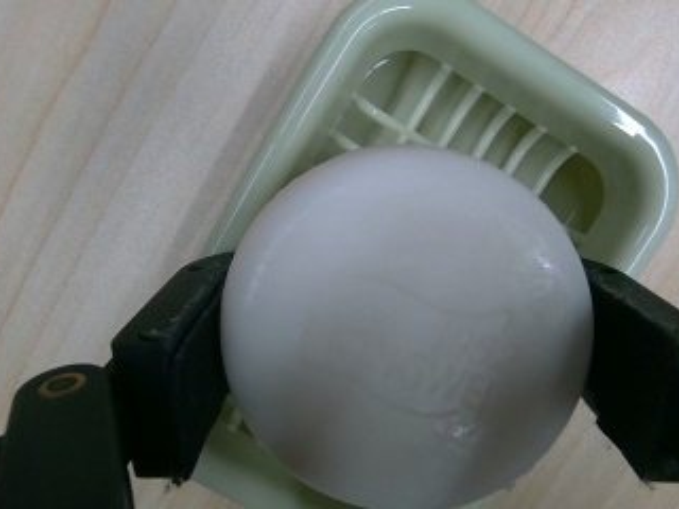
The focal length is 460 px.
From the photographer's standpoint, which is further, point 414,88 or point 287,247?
point 414,88

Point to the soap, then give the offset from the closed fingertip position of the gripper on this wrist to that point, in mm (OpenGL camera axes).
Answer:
(404, 327), offset (-3, -4, 41)

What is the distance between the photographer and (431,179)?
7.2cm

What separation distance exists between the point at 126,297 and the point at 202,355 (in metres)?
0.07

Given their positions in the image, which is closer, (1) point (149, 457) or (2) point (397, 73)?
(1) point (149, 457)

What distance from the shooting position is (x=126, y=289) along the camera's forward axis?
0.14 meters

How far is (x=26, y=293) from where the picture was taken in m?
0.14

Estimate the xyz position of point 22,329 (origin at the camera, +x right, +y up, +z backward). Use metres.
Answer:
(-0.093, -0.022, -0.137)

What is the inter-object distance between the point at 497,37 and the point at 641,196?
46mm

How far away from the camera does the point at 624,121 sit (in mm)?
95

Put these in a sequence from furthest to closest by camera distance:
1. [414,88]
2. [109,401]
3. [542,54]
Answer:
[414,88], [542,54], [109,401]

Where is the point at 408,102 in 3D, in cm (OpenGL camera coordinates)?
(1.8, 3.9, -11.8)

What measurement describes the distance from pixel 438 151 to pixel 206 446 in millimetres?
86

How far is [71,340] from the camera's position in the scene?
0.14m

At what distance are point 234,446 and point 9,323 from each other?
7.9cm

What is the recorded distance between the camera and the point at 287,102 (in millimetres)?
97

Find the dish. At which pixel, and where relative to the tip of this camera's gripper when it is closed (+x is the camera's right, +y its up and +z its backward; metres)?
(584, 128), offset (0.041, 0.035, 0.014)

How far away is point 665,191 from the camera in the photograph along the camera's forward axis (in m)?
0.10

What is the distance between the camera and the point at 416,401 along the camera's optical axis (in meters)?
0.07
